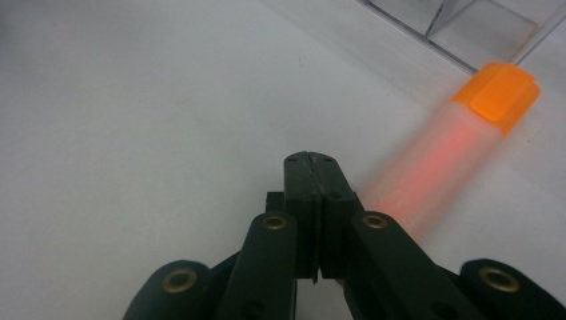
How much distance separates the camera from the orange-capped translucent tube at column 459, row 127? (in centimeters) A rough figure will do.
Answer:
11 cm.
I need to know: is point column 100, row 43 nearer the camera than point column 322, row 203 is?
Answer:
No.
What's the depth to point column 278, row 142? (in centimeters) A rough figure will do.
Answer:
13 cm.
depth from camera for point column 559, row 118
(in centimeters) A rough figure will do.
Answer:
13 cm.
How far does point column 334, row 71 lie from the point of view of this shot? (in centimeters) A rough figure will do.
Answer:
15 cm.
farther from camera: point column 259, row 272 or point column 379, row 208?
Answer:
Point column 379, row 208.
